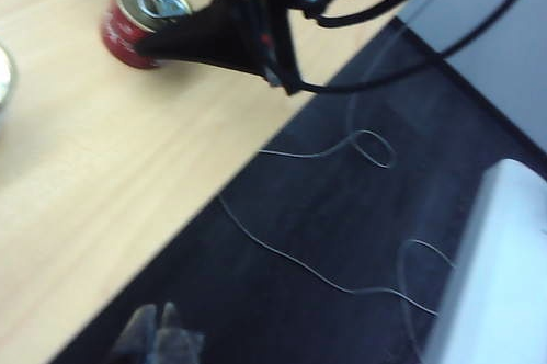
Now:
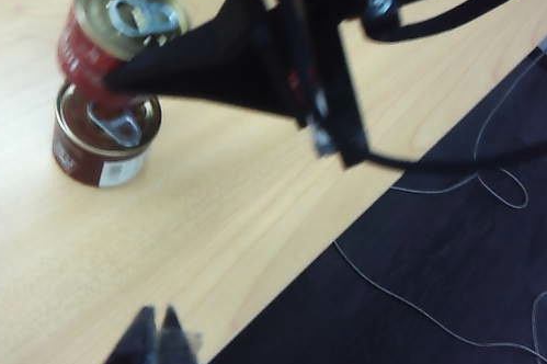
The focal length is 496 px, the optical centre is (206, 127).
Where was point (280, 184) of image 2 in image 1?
[153, 146]
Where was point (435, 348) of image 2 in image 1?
[317, 298]
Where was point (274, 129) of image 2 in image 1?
[146, 94]
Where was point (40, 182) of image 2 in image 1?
out of view
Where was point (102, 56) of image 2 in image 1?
moved
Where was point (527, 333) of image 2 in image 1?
[395, 278]
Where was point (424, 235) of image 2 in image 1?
[306, 196]
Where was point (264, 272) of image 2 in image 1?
[136, 234]
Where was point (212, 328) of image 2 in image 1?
[79, 295]
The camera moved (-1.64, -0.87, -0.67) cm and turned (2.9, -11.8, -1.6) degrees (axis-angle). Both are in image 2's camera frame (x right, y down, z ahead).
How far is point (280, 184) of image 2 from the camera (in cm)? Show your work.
In image 1: (153, 146)
Lens distortion: small
With the camera's turn undone = (153, 146) rotated by (-2.9, 11.8, 1.6) degrees = (255, 171)
Disparity in x = 255 − 280 = -25 px
Pixels from centre = 255 − 206 = 49 px
Depth = (focal length × move right − pixels from centre × move ahead) / disparity = (496 × (-1.64) − 49 × (-0.67)) / (-25) = (-813.44 − (-32.83)) / (-25) = -780.61 / (-25) = 31.2 cm
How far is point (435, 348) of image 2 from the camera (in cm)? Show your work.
In image 1: (317, 298)
Lens distortion: small
With the camera's turn undone = (317, 298) rotated by (-2.9, 11.8, 1.6) degrees = (429, 345)
Disparity in x = 429 − 435 = -6 px, too small to triangulate
Estimated depth ≈ 109.2 cm
